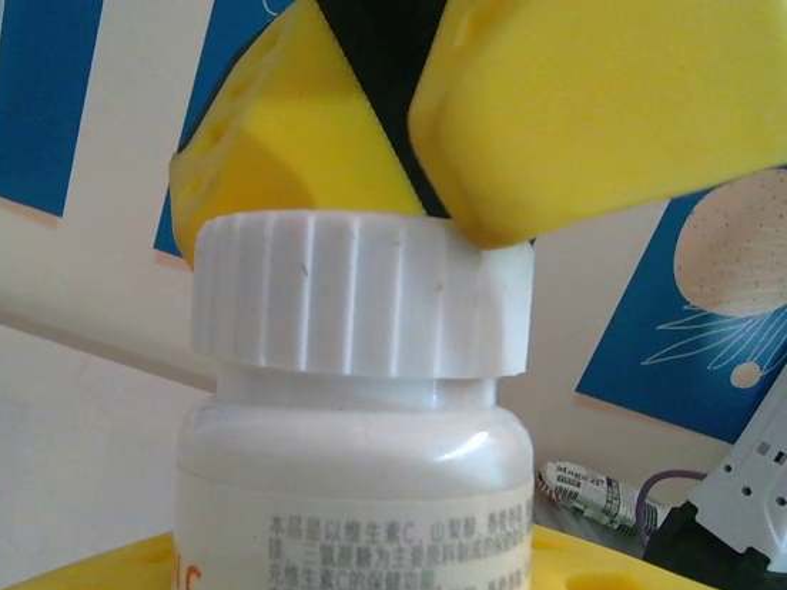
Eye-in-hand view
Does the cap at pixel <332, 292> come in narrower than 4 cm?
yes
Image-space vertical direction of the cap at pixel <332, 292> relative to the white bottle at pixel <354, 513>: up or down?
up
